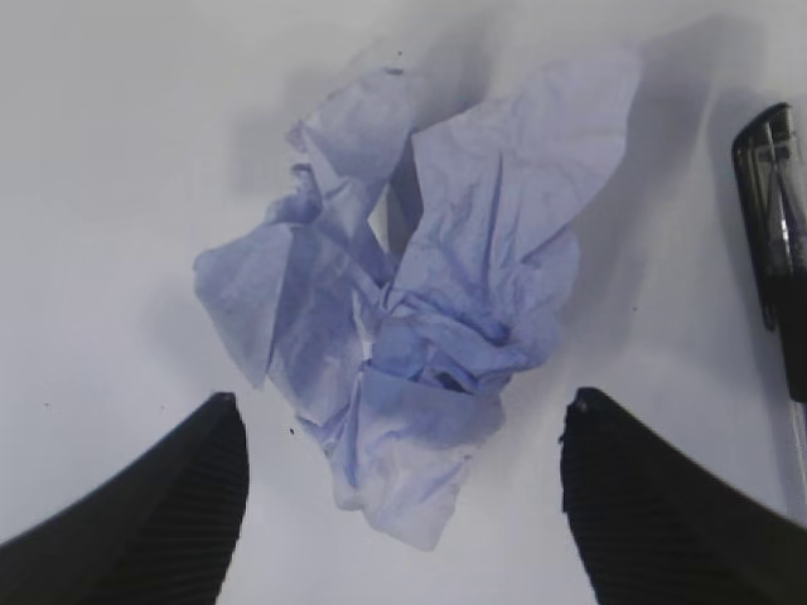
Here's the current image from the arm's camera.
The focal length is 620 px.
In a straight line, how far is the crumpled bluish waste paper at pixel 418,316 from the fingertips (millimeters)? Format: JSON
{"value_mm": 22}
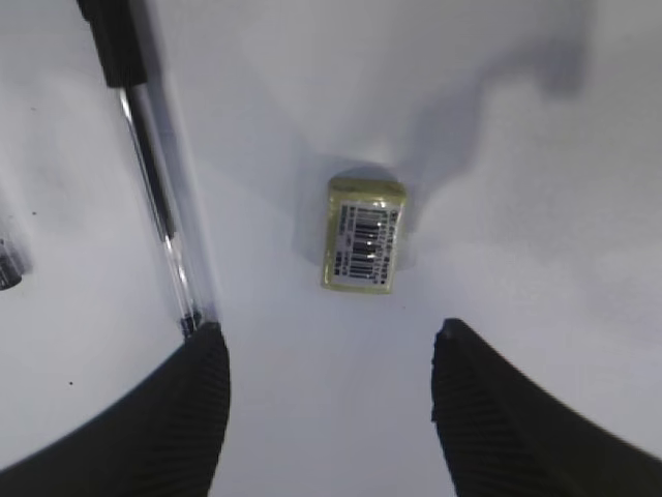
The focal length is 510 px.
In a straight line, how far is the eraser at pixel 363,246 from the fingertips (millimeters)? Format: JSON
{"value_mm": 34}
